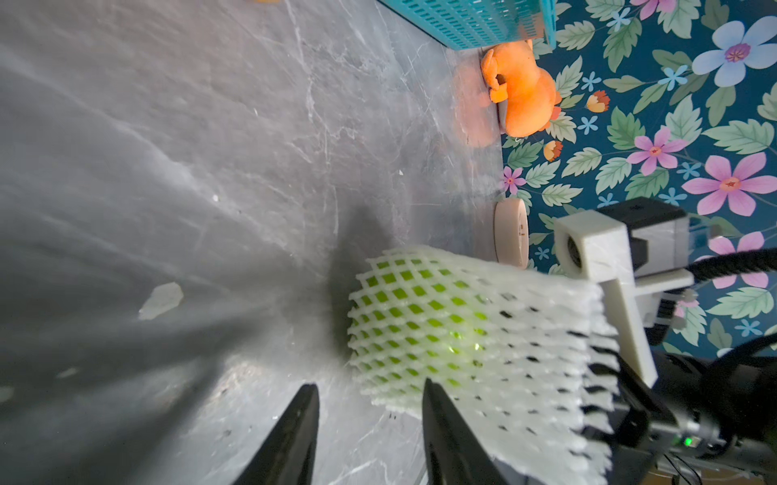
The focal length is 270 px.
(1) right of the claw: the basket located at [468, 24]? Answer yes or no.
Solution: Yes
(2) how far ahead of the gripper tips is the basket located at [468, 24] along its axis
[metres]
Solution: Around 0.247m forward.
